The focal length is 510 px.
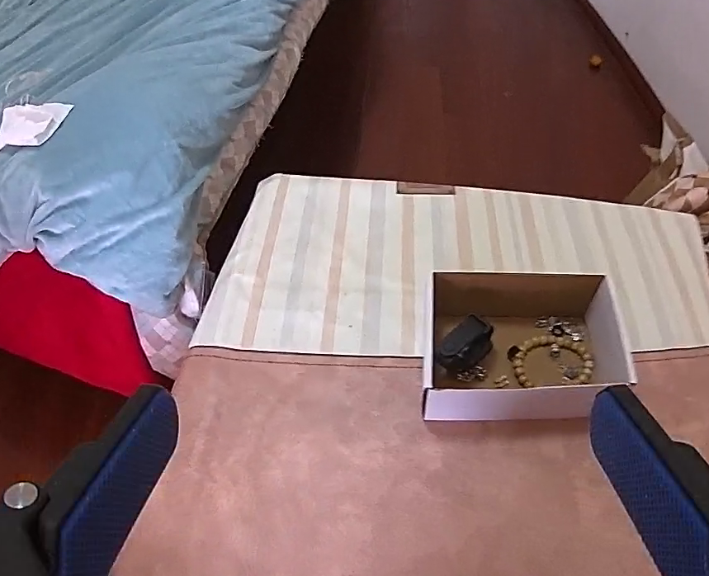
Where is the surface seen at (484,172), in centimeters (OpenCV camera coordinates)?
(35.3, -31.2, 131.7)

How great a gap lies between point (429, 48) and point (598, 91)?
662mm

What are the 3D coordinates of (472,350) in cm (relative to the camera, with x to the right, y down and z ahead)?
(10.4, 5.6, 43.8)

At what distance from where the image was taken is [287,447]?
0.45 m

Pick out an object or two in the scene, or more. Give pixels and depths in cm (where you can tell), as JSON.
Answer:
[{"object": "table", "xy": [378, 548], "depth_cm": 38.6}, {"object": "black band", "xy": [466, 339]}, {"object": "wooden bead bracelet", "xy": [551, 360]}, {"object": "shallow white cardboard box", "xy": [510, 405], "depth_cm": 41.5}, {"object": "blue duvet", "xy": [48, 94]}]

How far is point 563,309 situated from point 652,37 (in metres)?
1.47

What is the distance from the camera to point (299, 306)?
54.0cm

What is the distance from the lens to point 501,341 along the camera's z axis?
496 mm

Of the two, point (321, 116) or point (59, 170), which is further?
point (321, 116)

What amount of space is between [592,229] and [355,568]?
0.47 m

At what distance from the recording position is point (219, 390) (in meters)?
0.48

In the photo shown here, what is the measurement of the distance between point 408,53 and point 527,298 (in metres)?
1.54

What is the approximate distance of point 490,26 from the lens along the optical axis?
1875 millimetres

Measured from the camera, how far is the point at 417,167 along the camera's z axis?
1.34 meters

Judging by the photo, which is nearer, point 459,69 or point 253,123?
point 253,123

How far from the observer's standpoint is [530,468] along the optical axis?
41.6 cm

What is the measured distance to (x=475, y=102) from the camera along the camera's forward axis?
152.0 centimetres

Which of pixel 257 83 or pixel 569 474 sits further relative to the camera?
pixel 257 83
